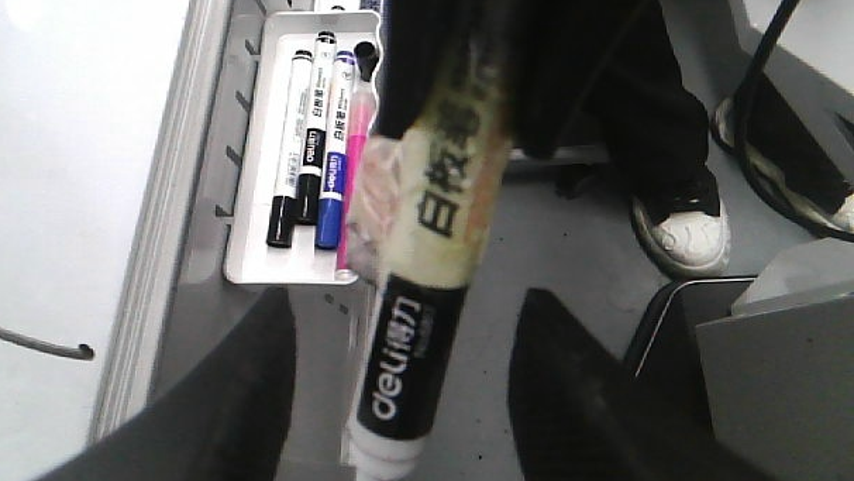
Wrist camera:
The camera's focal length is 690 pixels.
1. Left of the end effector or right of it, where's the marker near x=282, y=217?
Left.
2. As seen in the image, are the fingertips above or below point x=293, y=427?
Above.
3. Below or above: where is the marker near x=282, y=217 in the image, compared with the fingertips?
Above.
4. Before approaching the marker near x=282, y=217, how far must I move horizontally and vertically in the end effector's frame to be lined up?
Left 7.2 cm; down 12.8 cm.
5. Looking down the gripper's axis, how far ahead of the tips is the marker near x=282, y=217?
29.8 cm.
